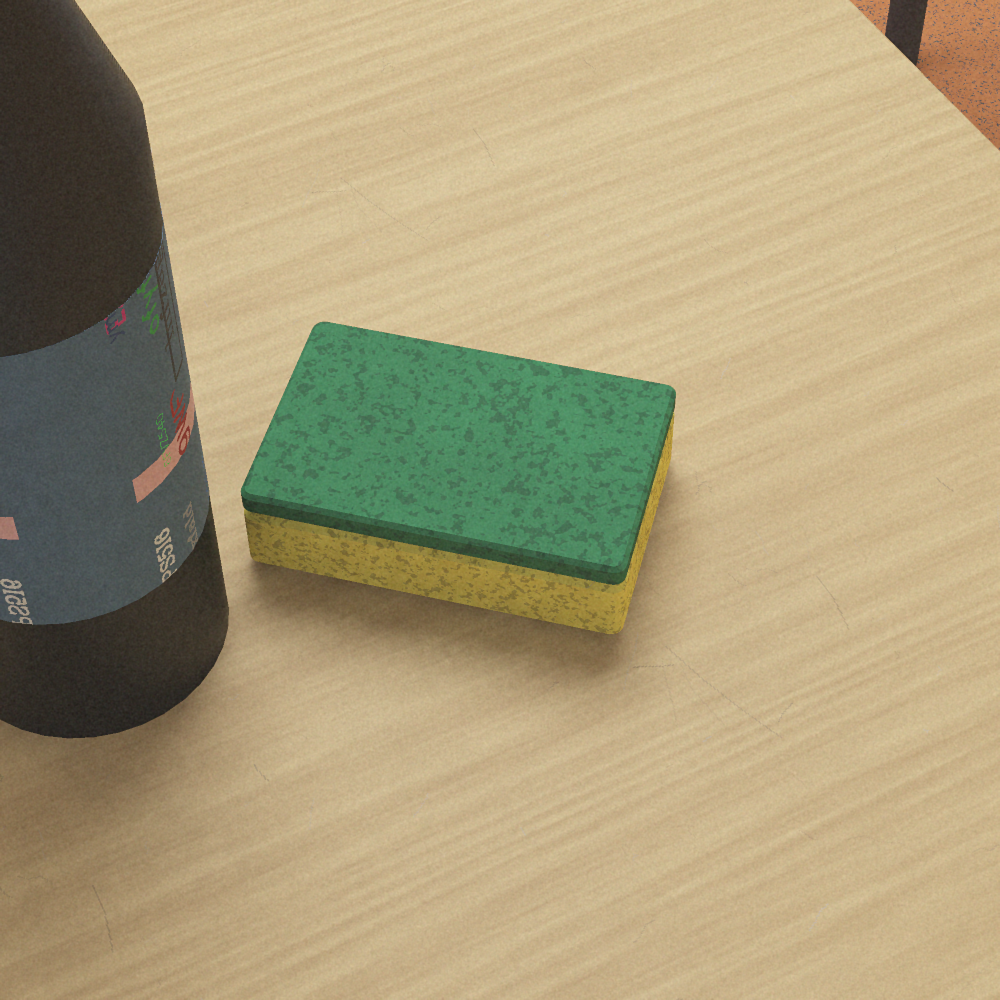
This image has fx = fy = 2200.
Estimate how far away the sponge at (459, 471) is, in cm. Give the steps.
Real span ≈ 8.7 cm
Opposite edges: (266, 432), (655, 512)
Apparent span = √((655 − 266)² + (512 − 432)²) = 397 px
Distance = focal length × real span ÷ apparent span = 2200 × 8.7 ÷ 397 = 48.2 cm
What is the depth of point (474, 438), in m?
0.482
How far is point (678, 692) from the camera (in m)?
0.468
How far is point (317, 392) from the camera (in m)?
0.492
